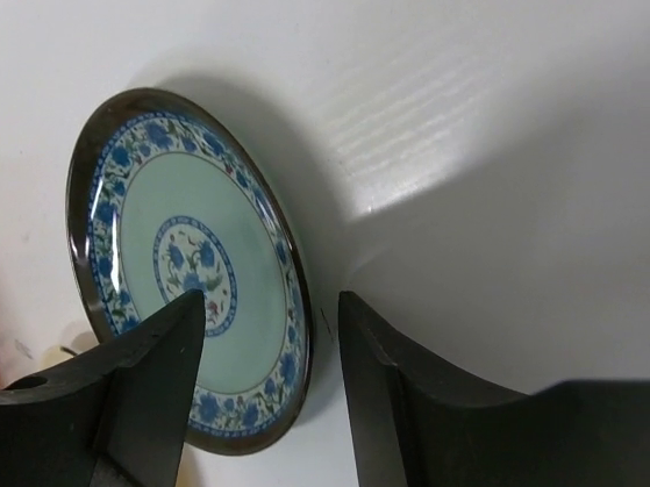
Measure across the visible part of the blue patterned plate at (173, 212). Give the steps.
Real size ≈ 14.5 cm
Edge pixels: (122, 94), (255, 449)
Size in pixels = √((255 - 122)² + (449 - 94)²) = 379 px
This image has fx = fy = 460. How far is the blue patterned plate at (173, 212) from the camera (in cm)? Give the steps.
Distance = focal length · real size / size in pixels = 460 · 14.5 / 379 = 17.6 cm
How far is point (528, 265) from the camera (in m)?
0.112
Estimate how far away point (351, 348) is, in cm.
11.4
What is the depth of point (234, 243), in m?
0.174
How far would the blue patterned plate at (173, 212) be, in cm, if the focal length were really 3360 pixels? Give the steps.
Distance = focal length · real size / size in pixels = 3360 · 14.5 / 379 = 128.5 cm
